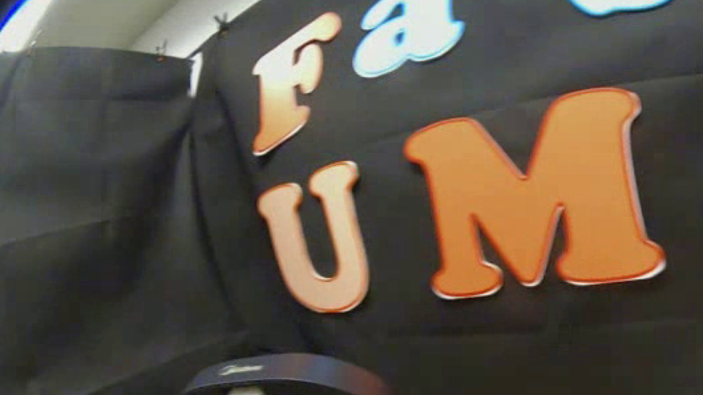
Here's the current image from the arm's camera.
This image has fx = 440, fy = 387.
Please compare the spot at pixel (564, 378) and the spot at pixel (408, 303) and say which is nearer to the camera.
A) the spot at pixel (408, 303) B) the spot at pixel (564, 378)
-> B
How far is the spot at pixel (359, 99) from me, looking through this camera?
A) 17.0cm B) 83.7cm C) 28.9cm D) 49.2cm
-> B
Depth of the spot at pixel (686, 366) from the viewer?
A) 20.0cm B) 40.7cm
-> B
